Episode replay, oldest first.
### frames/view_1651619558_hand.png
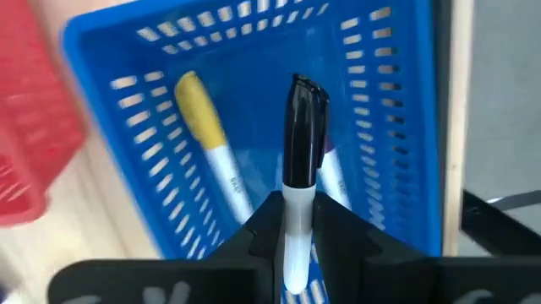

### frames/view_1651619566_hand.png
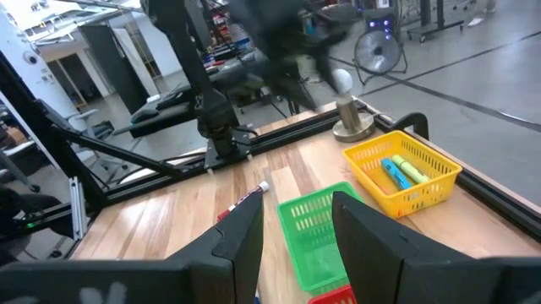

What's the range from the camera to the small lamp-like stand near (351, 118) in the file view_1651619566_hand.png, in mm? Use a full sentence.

The camera is separated from the small lamp-like stand near (351, 118) in the file view_1651619566_hand.png by 612 millimeters.

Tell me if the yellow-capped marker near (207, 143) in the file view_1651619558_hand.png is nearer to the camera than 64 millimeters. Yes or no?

No.

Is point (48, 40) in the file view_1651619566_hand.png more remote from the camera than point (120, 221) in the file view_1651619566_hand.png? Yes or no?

Yes.

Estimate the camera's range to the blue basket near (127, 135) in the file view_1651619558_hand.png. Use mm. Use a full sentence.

The blue basket near (127, 135) in the file view_1651619558_hand.png sits 99 millimeters from the camera.

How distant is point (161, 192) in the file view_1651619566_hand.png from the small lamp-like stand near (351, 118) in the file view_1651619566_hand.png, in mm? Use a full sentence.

A string stretched from the small lamp-like stand near (351, 118) in the file view_1651619566_hand.png to point (161, 192) in the file view_1651619566_hand.png would measure 495 millimeters.

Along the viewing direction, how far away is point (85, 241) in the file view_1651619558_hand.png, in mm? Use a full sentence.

The camera is separated from point (85, 241) in the file view_1651619558_hand.png by 164 millimeters.

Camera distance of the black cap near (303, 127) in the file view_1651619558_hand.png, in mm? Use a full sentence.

Looking through the camera, the black cap near (303, 127) in the file view_1651619558_hand.png is about 90 millimeters away.

